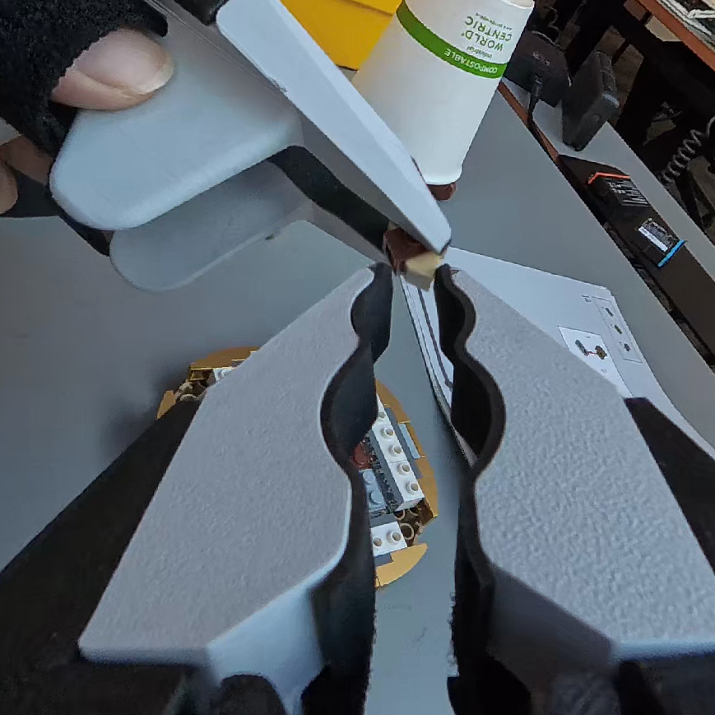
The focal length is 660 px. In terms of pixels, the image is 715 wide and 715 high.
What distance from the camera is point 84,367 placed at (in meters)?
0.244

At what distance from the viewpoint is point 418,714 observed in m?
0.216

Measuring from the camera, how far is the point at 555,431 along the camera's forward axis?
0.088 m

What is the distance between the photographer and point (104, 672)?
66 mm

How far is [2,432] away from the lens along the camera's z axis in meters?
0.219

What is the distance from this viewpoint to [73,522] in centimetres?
8.2

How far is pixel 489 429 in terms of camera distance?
9.1 cm
